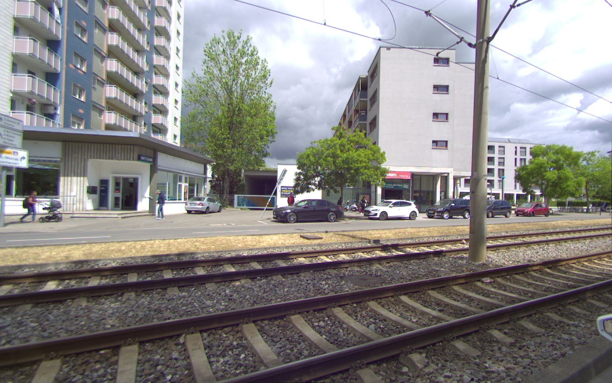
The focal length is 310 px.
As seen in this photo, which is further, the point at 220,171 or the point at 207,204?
the point at 220,171

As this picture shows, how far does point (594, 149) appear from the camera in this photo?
39.9m

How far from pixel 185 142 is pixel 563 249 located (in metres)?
34.9

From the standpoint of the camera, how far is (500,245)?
10.3 m

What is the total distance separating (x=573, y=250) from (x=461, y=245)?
11.1 feet

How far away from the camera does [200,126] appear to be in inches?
1278

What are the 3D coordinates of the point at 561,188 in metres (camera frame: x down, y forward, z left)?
(-0.60, 34.39, -27.78)

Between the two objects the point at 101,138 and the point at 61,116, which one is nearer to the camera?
the point at 101,138

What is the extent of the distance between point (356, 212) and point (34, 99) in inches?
1077

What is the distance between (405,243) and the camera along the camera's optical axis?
33.9 feet

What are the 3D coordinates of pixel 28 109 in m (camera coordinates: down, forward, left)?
(-6.81, 26.33, 23.50)

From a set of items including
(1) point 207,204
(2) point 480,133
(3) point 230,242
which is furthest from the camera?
(1) point 207,204

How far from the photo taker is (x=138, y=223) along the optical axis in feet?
50.0

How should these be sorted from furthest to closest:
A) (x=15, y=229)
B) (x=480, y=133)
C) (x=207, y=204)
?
(x=207, y=204), (x=15, y=229), (x=480, y=133)

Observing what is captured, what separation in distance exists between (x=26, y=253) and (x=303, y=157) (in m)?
16.1

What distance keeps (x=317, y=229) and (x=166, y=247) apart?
592 cm

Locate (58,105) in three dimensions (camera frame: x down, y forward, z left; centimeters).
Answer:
(-741, 2751, 2193)

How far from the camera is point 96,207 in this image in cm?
1840

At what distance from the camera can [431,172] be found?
1465 inches

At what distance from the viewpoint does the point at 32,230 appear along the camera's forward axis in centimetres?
1214

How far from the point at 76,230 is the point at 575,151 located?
44.4 meters

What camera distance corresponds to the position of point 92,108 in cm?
3220

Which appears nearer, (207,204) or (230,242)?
(230,242)
